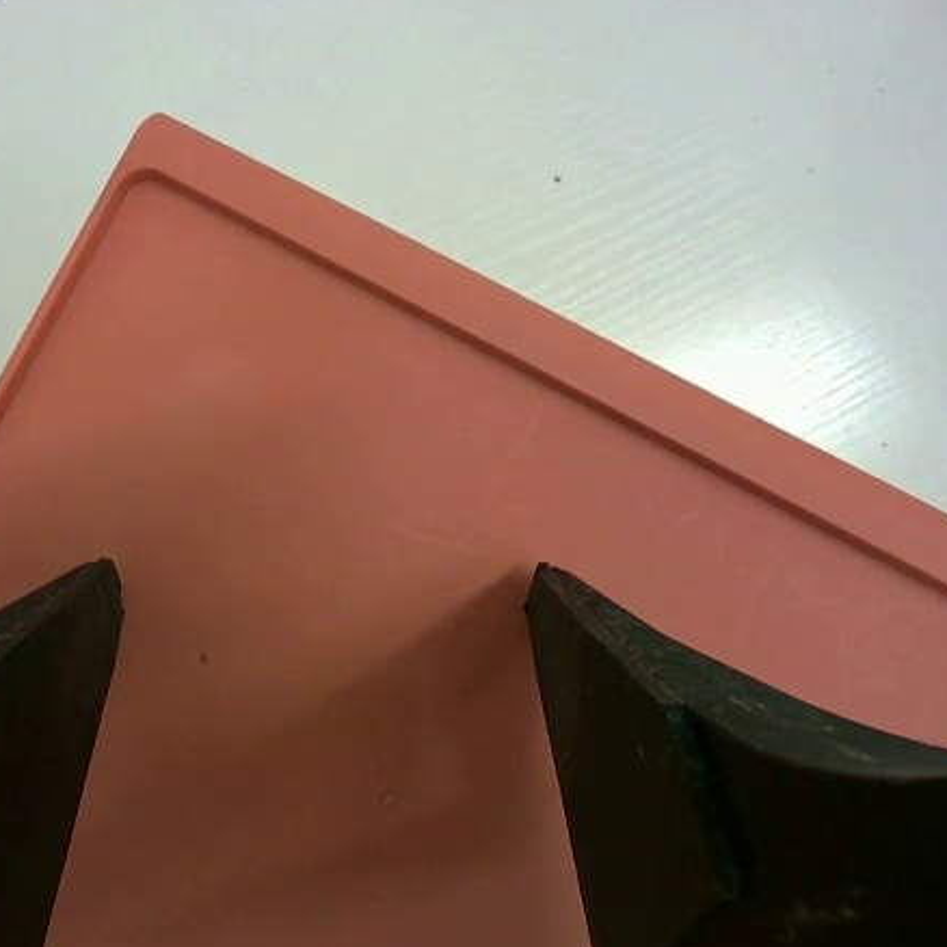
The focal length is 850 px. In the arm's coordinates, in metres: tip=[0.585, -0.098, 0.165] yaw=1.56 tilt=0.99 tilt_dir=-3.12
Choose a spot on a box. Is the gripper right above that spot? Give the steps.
Box: at (526, 498)
Spot straight below the gripper: (325, 581)
Offset right in the picture ≈ 0.037 m
Offset up in the picture ≈ 0.014 m
Picture right, in the arm's axes = (cos(yaw), sin(yaw)) = (cos(1.56), sin(1.56)) = (0.011, 1.000)
Picture up, in the arm's axes = (-sin(yaw), cos(yaw)) = (-1.000, 0.011)
Move = offset right × picture right + offset up × picture up = 0.037 × (0.011, 1.000) + 0.014 × (-1.000, 0.011) = (-0.014, 0.037) m
New position = tip + move = (0.585, -0.098) + (-0.014, 0.037) = (0.571, -0.061) m
Length of the move = √((-0.014)² + 0.037²) = 0.040 m
Lined up (within 0.02 m)? 0.040 ≥ 0.02, so no
